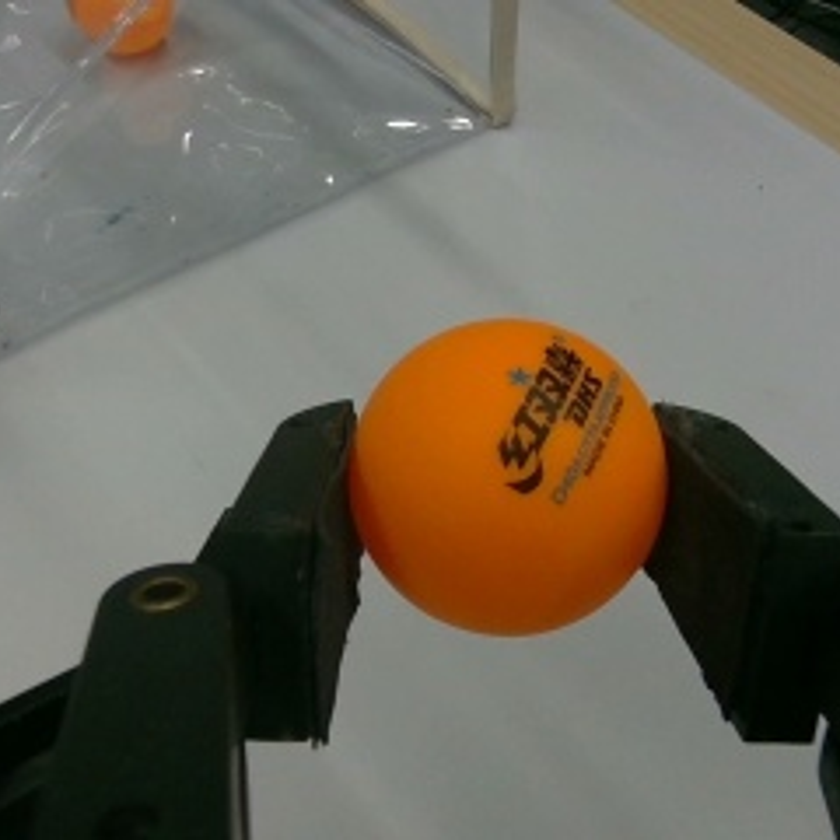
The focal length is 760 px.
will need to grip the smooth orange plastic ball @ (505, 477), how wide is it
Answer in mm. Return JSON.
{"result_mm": 35}
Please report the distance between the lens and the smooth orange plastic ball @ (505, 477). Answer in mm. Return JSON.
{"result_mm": 78}
